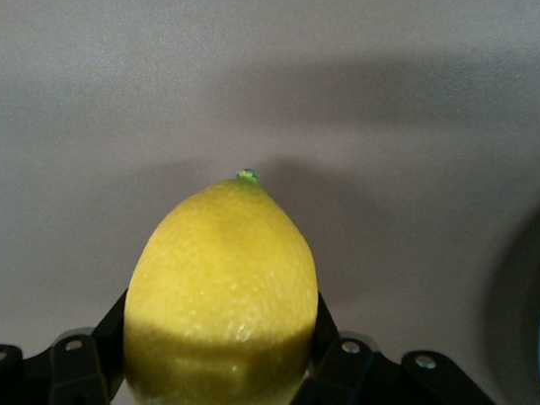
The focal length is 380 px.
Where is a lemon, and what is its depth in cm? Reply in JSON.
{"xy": [222, 296], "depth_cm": 10.5}
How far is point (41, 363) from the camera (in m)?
0.11
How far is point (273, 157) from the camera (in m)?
0.19
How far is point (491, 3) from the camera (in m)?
0.17
